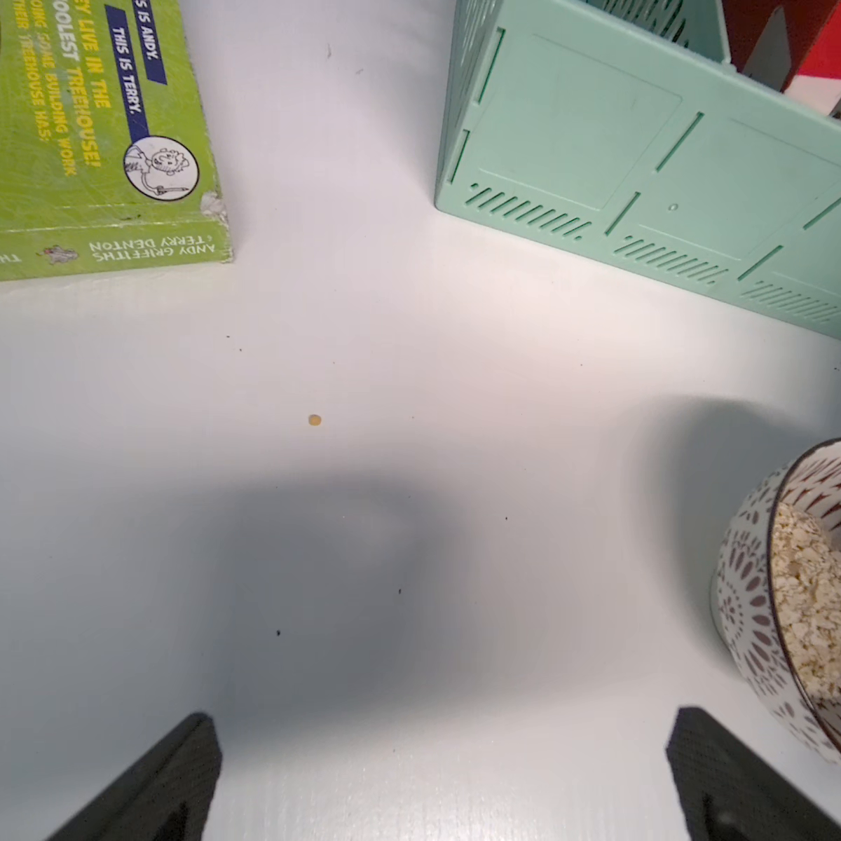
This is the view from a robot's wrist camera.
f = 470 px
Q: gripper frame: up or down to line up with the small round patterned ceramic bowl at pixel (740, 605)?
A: down
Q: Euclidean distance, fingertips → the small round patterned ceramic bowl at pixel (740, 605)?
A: 0.127 m
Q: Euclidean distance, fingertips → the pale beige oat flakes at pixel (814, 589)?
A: 0.187 m
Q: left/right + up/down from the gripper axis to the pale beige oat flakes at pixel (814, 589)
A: 0.156 m to the right, 0.051 m down
